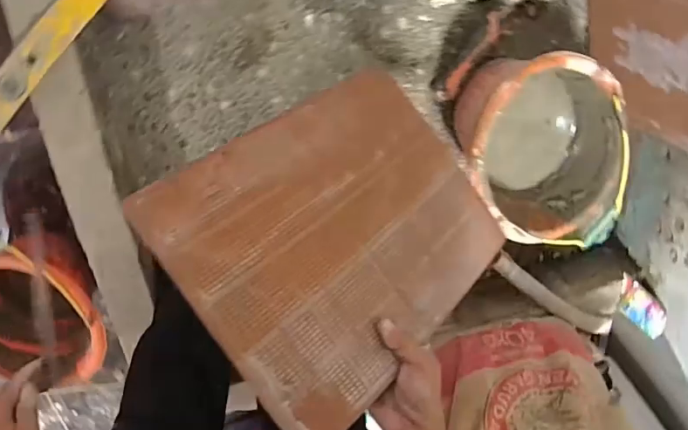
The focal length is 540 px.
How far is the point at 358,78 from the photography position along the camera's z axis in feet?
1.87

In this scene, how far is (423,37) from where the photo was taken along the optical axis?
0.83 metres

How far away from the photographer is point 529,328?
896mm

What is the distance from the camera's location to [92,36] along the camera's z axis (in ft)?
2.21

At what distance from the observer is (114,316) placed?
2.527 feet

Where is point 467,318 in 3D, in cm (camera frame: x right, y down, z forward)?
(24.2, 19.3, 99.7)

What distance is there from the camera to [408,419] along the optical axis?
0.45 m

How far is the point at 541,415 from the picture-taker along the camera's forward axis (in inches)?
28.58

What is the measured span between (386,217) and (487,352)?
0.43 m

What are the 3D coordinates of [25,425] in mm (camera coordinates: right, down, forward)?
(-259, 189, 377)

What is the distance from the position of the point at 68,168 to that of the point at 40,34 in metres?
0.20

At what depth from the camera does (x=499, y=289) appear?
41.41 inches

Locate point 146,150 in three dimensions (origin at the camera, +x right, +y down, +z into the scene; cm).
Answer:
(-29.9, -9.8, 77.8)

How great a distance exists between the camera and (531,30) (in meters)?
0.91
